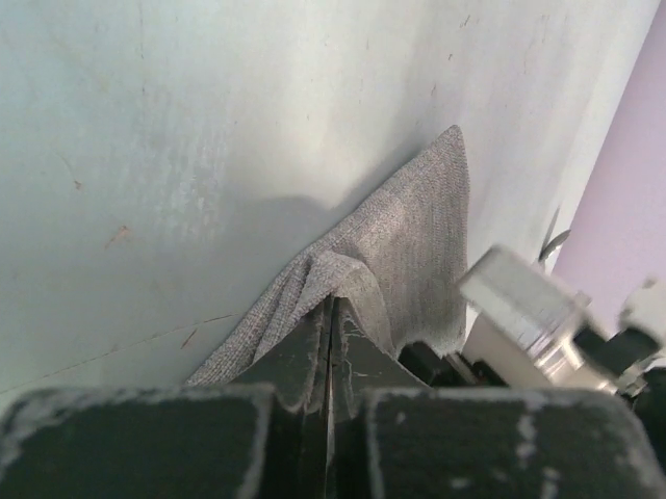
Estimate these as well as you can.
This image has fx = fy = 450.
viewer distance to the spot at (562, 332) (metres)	0.13
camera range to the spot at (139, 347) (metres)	0.10
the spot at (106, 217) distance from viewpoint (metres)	0.09
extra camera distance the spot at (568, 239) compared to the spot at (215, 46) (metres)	0.66
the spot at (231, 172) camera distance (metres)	0.11
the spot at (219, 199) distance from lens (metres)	0.11
